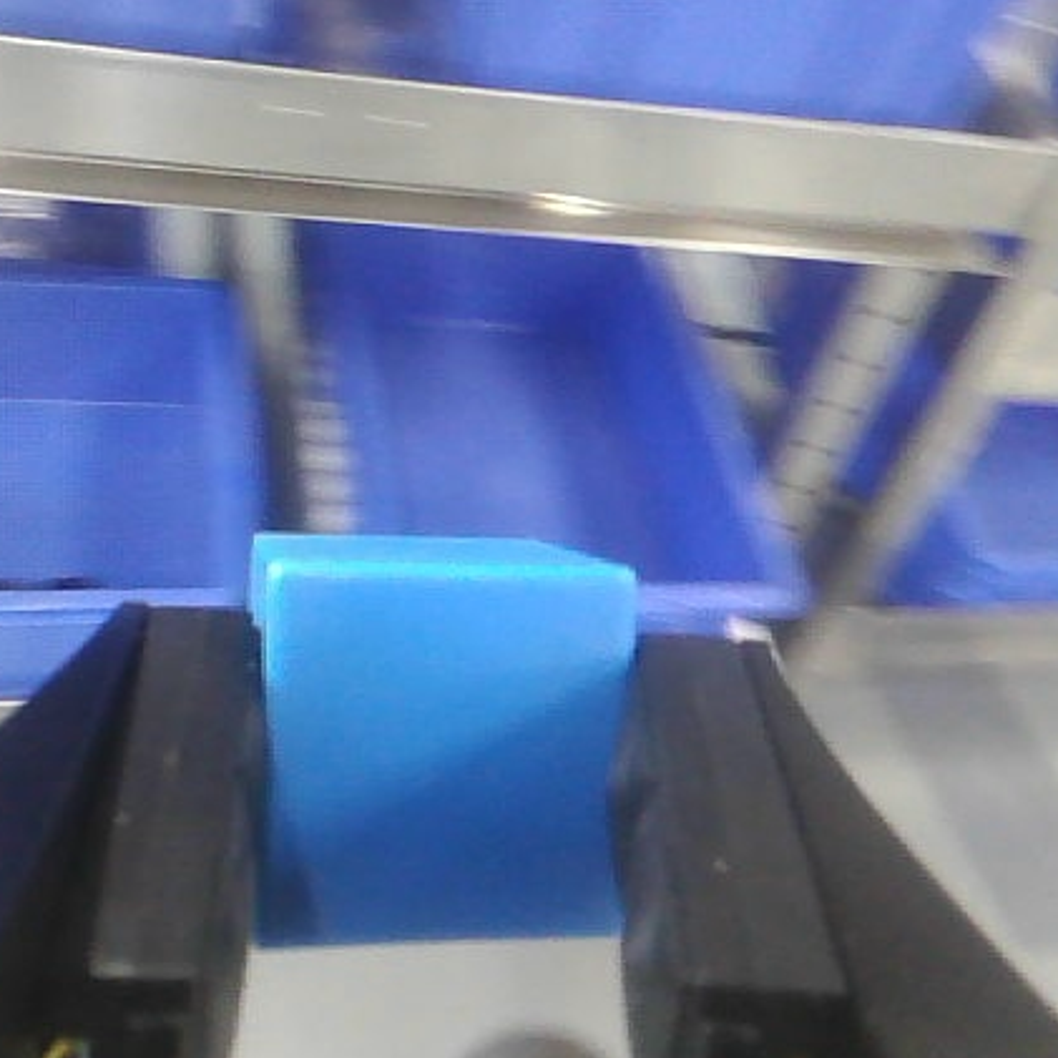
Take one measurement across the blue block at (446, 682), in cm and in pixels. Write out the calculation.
True size ≈ 3.7 cm
Opposite edges: (443, 539), (453, 938)
Apparent size = √((453 − 443)² + (938 − 539)²) = 399 px
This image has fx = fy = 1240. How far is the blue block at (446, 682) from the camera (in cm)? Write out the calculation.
Distance from the camera = focal length × true size ÷ apparent size = 1240 × 3.7 ÷ 399 = 11.5 cm
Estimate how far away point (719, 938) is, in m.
0.08
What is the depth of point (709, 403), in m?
1.17
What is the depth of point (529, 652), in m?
0.11
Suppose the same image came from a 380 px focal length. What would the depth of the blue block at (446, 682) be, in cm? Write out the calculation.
Distance from the camera = focal length × true size ÷ apparent size = 380 × 3.7 ÷ 399 = 3.5 cm
